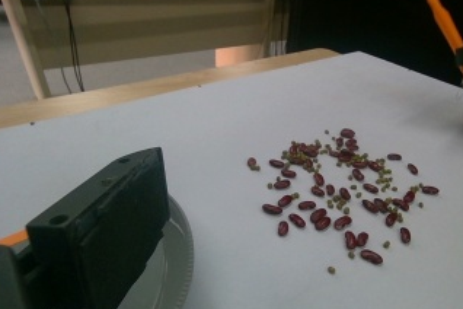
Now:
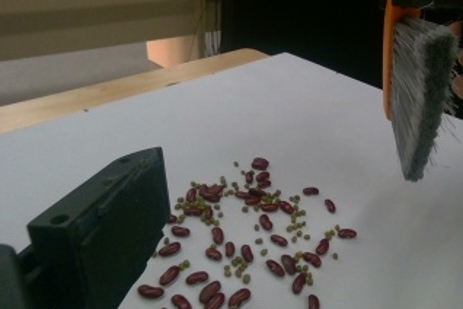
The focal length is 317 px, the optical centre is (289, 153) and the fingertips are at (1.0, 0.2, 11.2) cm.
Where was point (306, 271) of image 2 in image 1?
[396, 212]
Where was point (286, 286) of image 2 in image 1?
[380, 220]
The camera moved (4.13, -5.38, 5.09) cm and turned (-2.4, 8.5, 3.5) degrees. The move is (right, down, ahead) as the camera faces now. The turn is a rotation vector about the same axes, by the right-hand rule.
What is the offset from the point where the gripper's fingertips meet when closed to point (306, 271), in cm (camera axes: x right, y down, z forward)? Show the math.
Same point in image 1: (396, 212)
Lens distortion: small
With the camera's turn undone = (396, 212) rotated by (2.4, -8.5, -3.5) degrees = (348, 191)
Shift in y = 191 - 271 = -80 px
Pixels from centre = 191 - 153 = 38 px
Depth = (focal length × move down - pixels from centre × move ahead) / shift = (317 × (-5.38) - 38 × 5.09) / (-80) = (-1705.46 - 193.42) / (-80) = -1898.88 / (-80) = 23.7 cm
Right of the camera = (x - centre x) × depth / focal length = (306 - 289) × 23.7 / 317 = 1.3 cm
Down from the camera = (y - centre y) × depth / focal length = (271 - 153) × 23.7 / 317 = 8.8 cm
Offset = (right, down, depth) - fingertips = (1.3, 8.8, 23.7) - (1.0, 0.2, 11.2) = (0.3, 8.6, 12.5) cm
Between the fingers? no
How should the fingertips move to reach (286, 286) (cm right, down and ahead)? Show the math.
Same point in image 1: (380, 220)
Lens distortion: small
With the camera's turn undone = (380, 220) rotated by (2.4, -8.5, -3.5) degrees = (334, 200)
Shift in y = 200 - 286 = -86 px
Pixels from centre = 200 - 153 = 47 px
Depth = (focal length × move down - pixels from centre × move ahead) / shift = (317 × (-5.38) - 47 × 5.09) / (-86) = (-1705.46 - 239.23) / (-86) = -1944.69 / (-86) = 22.6 cm
Right of the camera = (x - centre x) × depth / focal length = (286 - 289) × 22.6 / 317 = -0.2 cm
Down from the camera = (y - centre y) × depth / focal length = (286 - 153) × 22.6 / 317 = 9.5 cm
Offset = (right, down, depth) - fingertips = (-0.2, 9.5, 22.6) - (1.0, 0.2, 11.2) = (-1.2, 9.3, 11.4) cm
Between the fingers? no
